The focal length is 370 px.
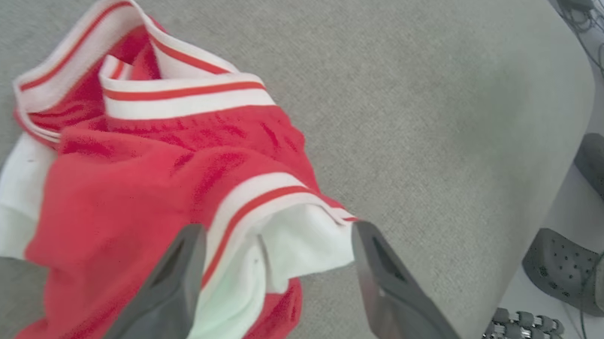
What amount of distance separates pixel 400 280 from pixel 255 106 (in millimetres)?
101

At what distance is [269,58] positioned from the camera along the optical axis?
0.260 metres

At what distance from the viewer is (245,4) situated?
10.59 inches

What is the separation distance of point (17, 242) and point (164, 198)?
105mm

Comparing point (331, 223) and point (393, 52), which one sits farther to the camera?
point (393, 52)

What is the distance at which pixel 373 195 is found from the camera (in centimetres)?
26.2

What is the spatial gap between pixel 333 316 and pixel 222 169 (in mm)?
143

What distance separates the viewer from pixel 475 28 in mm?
373

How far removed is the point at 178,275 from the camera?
8.1 centimetres

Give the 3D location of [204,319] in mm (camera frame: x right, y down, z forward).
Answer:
(-33, 51, 118)

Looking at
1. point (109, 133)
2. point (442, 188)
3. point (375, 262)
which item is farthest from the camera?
point (442, 188)

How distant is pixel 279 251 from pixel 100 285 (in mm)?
62

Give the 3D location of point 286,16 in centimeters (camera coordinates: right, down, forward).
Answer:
(-1.2, -11.3, 27.9)

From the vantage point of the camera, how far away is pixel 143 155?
0.130 m

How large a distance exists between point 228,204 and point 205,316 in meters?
0.039

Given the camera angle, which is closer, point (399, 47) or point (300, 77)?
point (300, 77)

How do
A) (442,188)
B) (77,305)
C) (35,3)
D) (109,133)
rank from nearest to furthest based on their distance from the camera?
1. (77,305)
2. (109,133)
3. (35,3)
4. (442,188)

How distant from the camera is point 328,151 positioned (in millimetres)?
255

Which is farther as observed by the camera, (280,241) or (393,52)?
(393,52)

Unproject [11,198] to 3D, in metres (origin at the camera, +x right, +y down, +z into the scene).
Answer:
(-0.141, 0.014, 0.169)

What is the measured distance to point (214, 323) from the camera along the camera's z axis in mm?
119

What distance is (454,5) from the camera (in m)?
0.369

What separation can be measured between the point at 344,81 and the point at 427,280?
0.523 ft
